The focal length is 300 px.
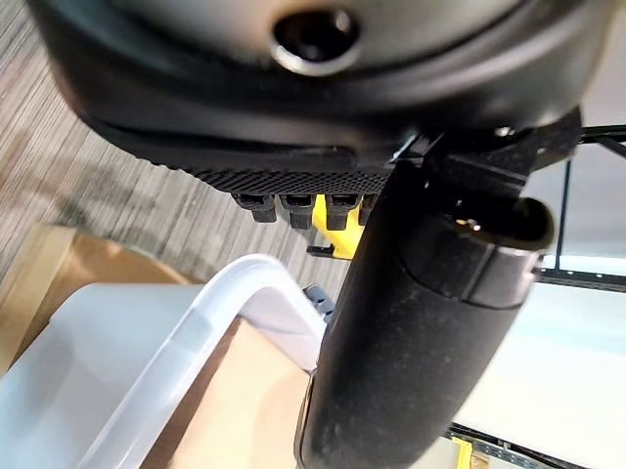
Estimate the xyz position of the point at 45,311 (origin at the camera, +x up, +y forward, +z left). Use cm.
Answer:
(-8.0, 36.1, 35.1)

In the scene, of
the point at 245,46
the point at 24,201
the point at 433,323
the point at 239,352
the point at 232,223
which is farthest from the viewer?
the point at 232,223

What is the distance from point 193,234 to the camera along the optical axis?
664 millimetres

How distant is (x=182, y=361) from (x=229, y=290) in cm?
5.8

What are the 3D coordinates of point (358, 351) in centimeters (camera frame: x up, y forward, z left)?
(-2.5, 7.0, -0.8)

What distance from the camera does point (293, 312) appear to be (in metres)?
0.297

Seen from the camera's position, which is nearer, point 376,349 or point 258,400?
point 376,349

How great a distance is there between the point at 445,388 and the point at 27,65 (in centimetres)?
65.6

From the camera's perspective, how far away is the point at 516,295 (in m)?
0.058

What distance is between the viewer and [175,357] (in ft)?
0.669

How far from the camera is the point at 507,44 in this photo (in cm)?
3.9

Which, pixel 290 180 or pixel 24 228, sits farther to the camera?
pixel 24 228

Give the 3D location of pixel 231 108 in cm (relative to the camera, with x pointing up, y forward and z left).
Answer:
(2.2, 4.6, 1.5)

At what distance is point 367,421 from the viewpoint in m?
0.077

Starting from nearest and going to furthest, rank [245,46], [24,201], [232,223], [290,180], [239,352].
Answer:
[245,46]
[290,180]
[239,352]
[24,201]
[232,223]

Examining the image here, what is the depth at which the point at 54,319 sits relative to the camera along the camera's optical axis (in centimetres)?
35.4

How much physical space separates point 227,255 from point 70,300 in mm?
400

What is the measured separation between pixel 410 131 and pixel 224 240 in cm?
74.4

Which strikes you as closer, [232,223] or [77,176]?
[77,176]

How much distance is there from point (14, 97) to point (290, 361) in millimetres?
548

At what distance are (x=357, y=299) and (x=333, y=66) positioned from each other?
0.047 m

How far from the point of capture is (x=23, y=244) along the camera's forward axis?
42.9cm

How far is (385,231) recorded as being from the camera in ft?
0.204
